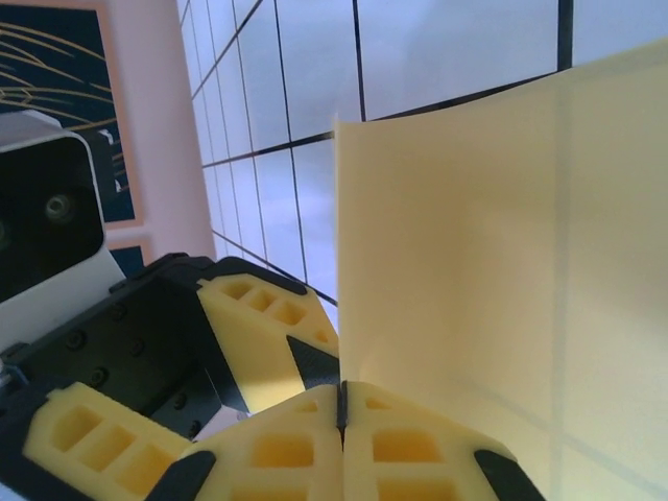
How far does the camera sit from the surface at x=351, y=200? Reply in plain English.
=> Somewhere near 21.2 cm.
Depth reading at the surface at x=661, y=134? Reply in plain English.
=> About 8.5 cm from the camera.
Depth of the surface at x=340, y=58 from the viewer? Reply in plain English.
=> About 19.8 cm.
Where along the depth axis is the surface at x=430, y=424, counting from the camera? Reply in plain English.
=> Around 7.0 cm.
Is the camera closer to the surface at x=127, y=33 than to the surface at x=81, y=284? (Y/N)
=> N
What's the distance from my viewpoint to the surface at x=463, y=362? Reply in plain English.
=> Roughly 15.5 cm.
